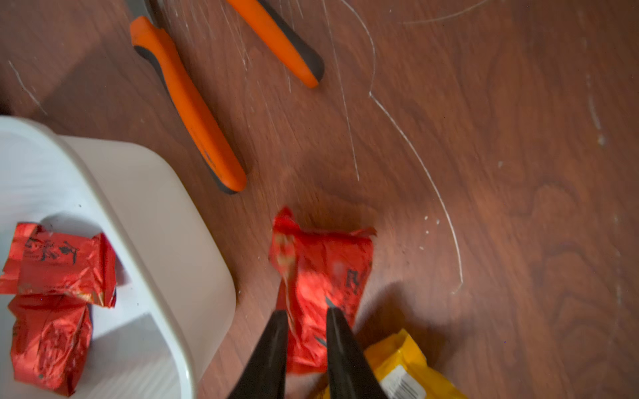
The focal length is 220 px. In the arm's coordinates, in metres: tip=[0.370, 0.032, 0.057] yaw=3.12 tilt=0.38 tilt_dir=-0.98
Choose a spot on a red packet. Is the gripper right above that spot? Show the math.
Red packet: pixel (321, 263)
Where the gripper would land: (317, 303)
Error right in the picture ≈ 0.003 m
Error up in the picture ≈ 0.019 m
Picture right, in the arm's axes = (cos(yaw), sin(yaw)) = (cos(3.12), sin(3.12)) = (-1.000, 0.022)
Picture up, in the arm's axes = (-sin(yaw), cos(yaw)) = (-0.022, -1.000)
Move = error right · picture right + error up · picture up = 0.003 · (-1.000, 0.022) + 0.019 · (-0.022, -1.000) = (-0.003, -0.019) m
New position = tip + move = (0.370, 0.032) + (-0.003, -0.019) = (0.367, 0.013) m
Length of the move = √((-0.003)² + (-0.019)²) = 0.019 m
Lined up (within 0.02 m)? 0.019 < 0.02, so yes
